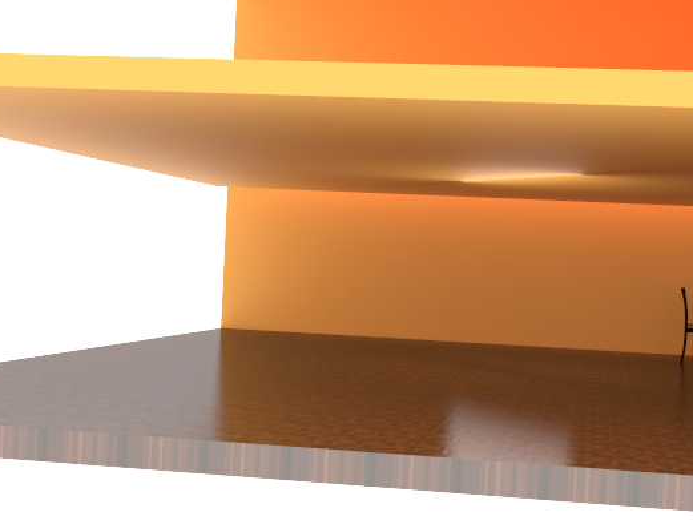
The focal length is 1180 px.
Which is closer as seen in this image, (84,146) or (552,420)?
(552,420)

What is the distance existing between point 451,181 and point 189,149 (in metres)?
2.95

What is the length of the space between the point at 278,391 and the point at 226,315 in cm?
661

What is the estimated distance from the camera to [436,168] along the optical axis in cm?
973

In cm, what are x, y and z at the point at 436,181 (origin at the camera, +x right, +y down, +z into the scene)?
(87, -75, 1132)

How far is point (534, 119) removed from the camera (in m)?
6.17

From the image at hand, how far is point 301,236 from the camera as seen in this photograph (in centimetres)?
1444

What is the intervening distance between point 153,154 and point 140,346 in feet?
7.21

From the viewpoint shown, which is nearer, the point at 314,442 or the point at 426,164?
the point at 314,442

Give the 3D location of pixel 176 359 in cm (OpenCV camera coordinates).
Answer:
(-144, 85, 1014)

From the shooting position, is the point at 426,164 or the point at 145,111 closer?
the point at 145,111

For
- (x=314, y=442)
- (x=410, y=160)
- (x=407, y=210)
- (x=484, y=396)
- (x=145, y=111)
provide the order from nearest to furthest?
(x=314, y=442) < (x=145, y=111) < (x=484, y=396) < (x=410, y=160) < (x=407, y=210)

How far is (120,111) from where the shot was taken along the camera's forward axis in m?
6.91

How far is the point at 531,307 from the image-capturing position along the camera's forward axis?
13856 mm

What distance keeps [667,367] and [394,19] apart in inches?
214

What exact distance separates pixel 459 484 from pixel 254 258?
9.16 meters

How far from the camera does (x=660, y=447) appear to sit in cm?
623

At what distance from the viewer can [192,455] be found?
5.89 m

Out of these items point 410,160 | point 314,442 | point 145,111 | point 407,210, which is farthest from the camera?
point 407,210

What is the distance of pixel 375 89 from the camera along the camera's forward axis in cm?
572

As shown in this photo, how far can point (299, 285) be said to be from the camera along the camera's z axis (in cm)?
1444

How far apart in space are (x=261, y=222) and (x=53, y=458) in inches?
340

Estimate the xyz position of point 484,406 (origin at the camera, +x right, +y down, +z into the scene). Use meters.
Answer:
(0.91, 0.97, 7.75)
